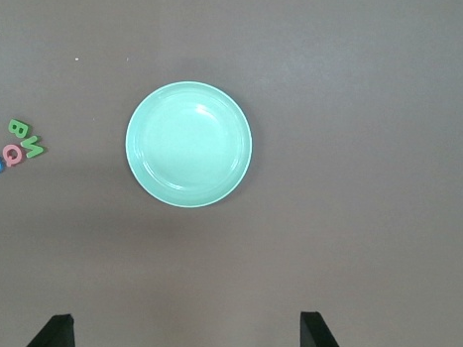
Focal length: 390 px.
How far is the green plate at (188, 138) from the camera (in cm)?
62.3
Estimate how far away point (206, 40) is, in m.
0.596
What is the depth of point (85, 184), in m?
0.647
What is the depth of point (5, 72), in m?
0.617
